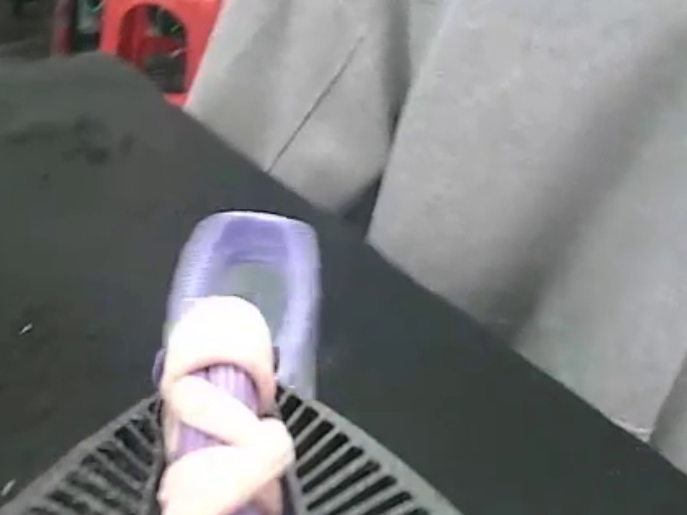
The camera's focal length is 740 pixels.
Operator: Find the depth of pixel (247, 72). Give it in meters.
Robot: ~0.649 m
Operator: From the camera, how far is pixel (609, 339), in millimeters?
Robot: ~538 mm
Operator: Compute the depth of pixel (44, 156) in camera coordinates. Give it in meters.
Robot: ~0.545 m
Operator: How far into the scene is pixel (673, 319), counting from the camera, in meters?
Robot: ~0.510 m
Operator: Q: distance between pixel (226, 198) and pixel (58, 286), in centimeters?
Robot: ~14.9 cm
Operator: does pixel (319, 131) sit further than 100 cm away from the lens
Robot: No
